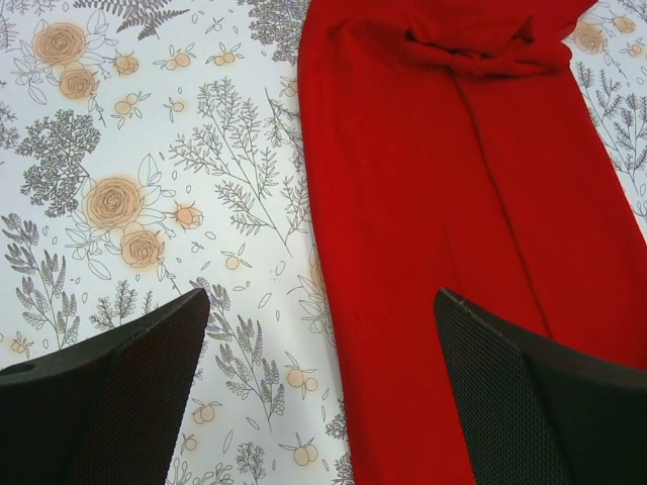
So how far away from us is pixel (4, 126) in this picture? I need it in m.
Maybe 0.294 meters.
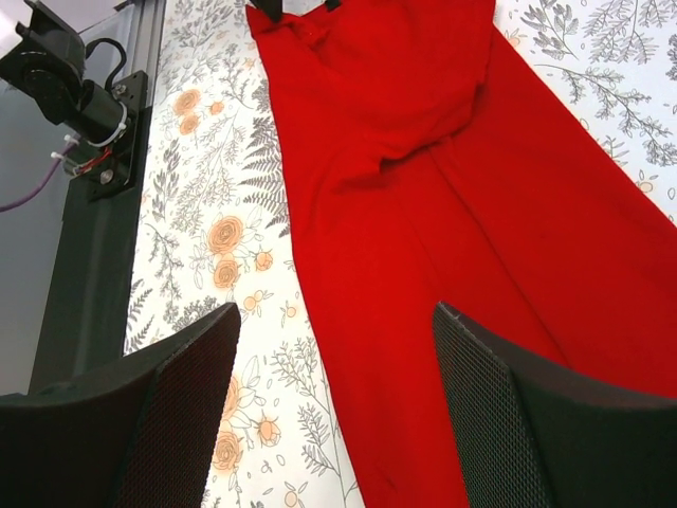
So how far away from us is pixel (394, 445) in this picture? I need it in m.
Maybe 0.259 meters.
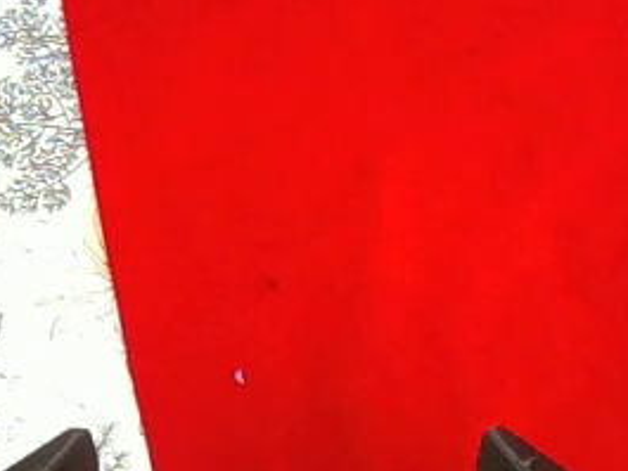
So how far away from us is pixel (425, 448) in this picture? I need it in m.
Maybe 0.236 meters.
